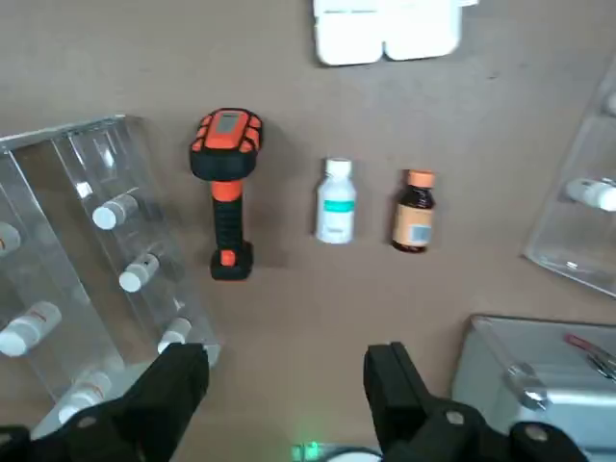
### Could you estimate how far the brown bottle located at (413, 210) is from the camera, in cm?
44.8 cm

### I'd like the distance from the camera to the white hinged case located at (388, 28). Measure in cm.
40.0 cm

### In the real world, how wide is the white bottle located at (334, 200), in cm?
4.7 cm

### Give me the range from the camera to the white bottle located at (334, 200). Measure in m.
0.441 m

